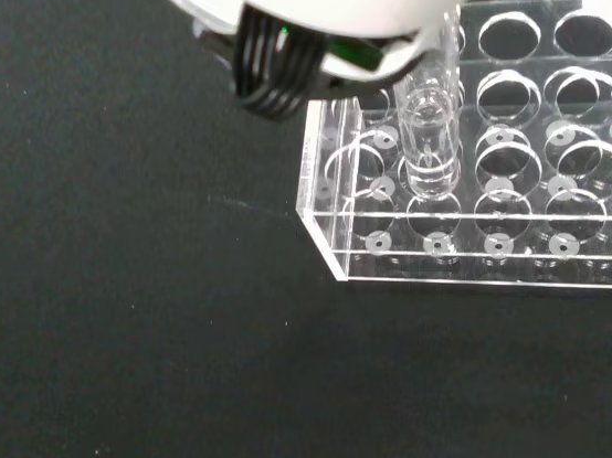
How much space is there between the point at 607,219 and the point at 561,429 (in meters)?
0.082

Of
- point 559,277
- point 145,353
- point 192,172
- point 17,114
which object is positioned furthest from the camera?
point 17,114

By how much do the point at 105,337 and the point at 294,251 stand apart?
90 millimetres

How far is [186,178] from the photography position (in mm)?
317

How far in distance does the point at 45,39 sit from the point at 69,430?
20.8cm

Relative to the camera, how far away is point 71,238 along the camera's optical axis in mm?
318

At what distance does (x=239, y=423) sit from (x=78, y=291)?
0.097 meters

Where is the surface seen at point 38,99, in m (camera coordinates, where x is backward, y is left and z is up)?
(-0.352, 0.138, 0.067)

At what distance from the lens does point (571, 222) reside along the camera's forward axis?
0.876 feet

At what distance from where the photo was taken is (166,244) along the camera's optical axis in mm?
306

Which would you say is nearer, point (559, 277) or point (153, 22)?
point (559, 277)

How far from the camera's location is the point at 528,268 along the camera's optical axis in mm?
268

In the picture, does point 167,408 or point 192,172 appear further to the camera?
point 192,172

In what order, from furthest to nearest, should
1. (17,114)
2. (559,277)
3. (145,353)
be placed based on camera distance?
(17,114) → (145,353) → (559,277)

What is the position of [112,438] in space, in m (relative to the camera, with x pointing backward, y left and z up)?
(-0.278, 0.079, -0.086)

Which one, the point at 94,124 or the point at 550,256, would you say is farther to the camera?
the point at 94,124

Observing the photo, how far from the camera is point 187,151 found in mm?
322

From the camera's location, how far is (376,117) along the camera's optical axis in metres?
0.298

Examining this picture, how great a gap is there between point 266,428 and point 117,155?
0.151 m

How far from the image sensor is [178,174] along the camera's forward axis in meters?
0.319

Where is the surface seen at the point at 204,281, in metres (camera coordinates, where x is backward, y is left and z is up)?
(-0.296, 0.044, -0.023)

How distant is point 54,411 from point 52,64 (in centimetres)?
18.0

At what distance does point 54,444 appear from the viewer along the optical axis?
28.3 cm
